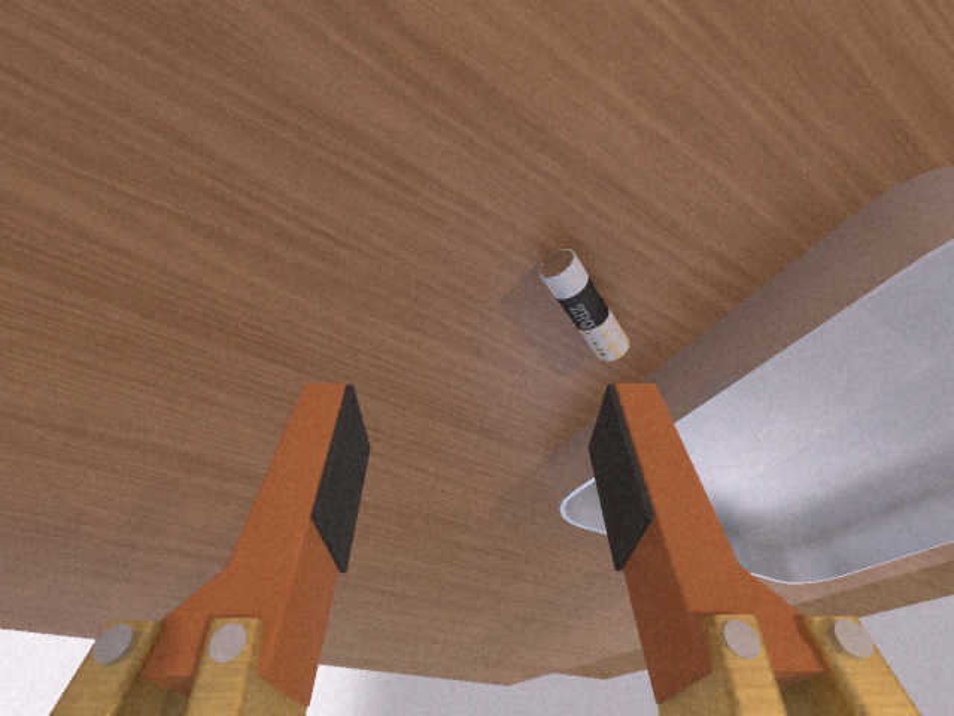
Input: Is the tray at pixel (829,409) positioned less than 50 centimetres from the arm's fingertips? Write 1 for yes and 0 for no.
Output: 1
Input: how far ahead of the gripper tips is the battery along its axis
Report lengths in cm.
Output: 10.1
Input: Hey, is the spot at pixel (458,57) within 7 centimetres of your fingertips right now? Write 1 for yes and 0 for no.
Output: 0
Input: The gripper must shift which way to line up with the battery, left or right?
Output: right
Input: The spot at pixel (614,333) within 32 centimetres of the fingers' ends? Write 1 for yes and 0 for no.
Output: 1
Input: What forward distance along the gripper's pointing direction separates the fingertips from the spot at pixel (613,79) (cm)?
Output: 11.7
